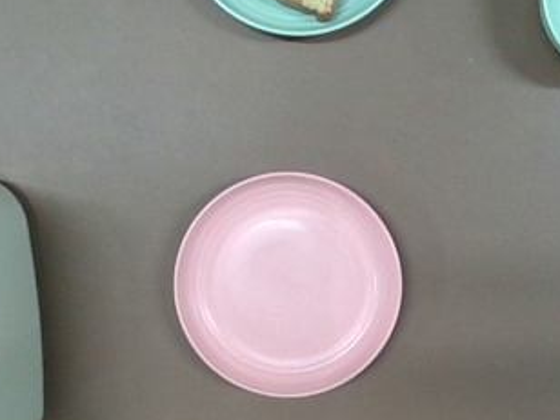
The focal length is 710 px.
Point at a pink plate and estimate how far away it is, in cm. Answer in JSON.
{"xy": [288, 282], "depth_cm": 63.8}
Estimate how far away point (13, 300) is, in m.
0.569
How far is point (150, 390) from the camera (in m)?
0.659
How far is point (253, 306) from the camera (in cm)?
64.2
